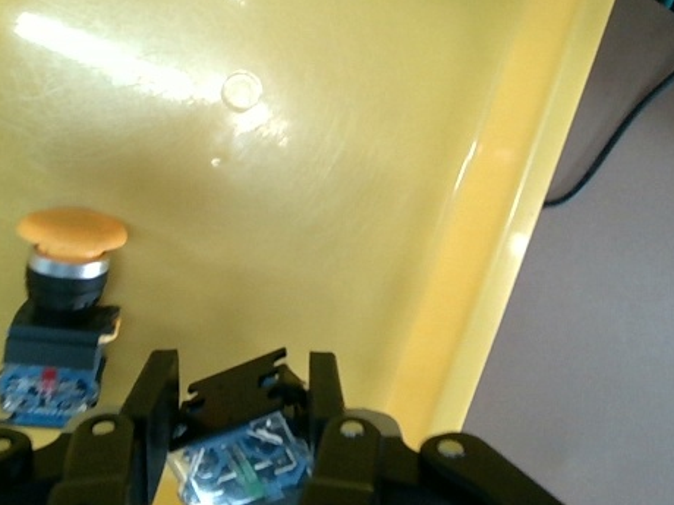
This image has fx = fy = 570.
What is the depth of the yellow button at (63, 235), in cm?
20.2
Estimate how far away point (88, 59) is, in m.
0.225
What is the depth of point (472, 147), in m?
0.260
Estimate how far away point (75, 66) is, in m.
0.224
